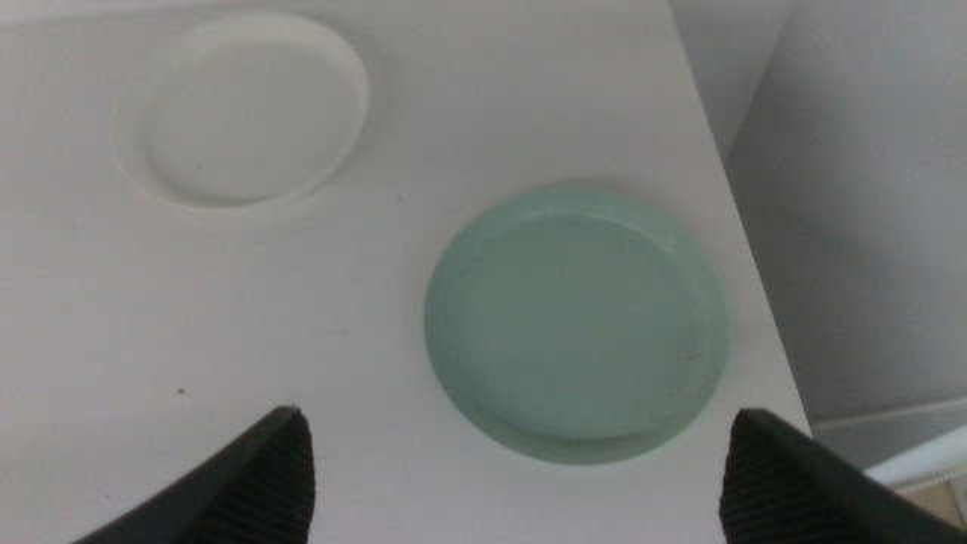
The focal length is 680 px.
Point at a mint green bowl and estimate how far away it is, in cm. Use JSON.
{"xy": [576, 331], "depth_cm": 42.5}
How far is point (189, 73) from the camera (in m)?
0.524
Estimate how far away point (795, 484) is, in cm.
9.4
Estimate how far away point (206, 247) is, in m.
0.459
